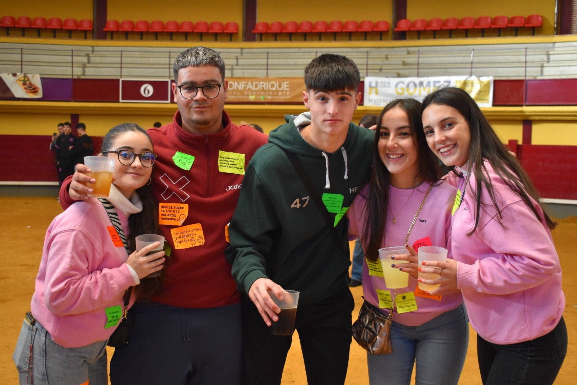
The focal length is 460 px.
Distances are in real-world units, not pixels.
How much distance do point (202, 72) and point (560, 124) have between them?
12.1m

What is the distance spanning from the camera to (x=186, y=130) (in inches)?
90.9

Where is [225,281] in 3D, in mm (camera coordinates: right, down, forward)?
(-304, 426, 2215)

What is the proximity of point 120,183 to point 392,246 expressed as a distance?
128 centimetres

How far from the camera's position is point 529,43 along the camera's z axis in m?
12.5

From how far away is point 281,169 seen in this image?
2148 mm

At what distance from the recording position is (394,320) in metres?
2.17

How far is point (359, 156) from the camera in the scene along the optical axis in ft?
7.50

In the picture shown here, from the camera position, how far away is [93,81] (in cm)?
1328

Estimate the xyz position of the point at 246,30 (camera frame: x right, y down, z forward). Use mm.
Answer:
(-1442, -5492, 15711)

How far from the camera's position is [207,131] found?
231 centimetres

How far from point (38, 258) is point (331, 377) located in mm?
6037

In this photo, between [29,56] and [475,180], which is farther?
[29,56]

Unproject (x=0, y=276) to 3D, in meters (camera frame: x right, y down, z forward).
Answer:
(-3.72, 1.09, 5.96)

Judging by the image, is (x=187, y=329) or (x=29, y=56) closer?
(x=187, y=329)

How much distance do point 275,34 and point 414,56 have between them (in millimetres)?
4761

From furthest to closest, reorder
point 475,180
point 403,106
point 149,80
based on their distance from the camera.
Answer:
point 149,80
point 403,106
point 475,180

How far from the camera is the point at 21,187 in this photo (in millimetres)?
13742

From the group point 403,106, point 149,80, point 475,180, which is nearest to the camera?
point 475,180

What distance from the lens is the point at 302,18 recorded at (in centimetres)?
1570

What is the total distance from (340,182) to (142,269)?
98 centimetres

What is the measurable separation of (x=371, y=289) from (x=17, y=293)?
4767 mm
